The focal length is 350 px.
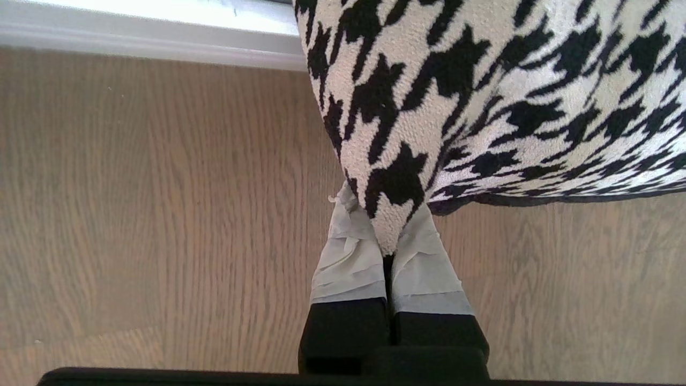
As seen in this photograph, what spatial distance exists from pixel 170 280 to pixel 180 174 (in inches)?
3.61

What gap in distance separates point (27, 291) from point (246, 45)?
249 millimetres

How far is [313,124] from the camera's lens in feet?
1.080

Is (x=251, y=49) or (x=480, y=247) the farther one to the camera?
(x=480, y=247)

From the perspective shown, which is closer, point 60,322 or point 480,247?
point 60,322

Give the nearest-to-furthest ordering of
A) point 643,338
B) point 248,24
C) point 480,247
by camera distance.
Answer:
point 248,24, point 480,247, point 643,338

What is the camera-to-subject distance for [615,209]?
52.1 cm

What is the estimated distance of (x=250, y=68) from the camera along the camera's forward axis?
298 mm

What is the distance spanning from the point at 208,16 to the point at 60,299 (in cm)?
24.3

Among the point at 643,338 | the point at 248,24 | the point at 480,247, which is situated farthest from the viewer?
the point at 643,338

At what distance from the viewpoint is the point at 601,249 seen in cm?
52.2

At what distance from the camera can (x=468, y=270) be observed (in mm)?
427

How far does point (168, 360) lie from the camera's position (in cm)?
30.9

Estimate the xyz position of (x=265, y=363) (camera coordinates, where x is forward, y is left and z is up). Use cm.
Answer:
(34.4, 7.7, -16.3)

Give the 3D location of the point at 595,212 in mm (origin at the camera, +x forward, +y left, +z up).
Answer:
(505, -366, -21)

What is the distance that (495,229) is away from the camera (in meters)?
0.435

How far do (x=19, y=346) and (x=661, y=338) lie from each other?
35.89 inches

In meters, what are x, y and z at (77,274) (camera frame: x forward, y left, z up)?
(0.273, 0.209, -0.061)

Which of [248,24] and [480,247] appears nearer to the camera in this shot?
[248,24]

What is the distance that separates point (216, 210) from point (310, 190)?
0.087 metres

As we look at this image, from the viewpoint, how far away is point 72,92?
0.256m

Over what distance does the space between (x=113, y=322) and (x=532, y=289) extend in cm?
48.8

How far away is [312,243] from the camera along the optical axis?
346mm
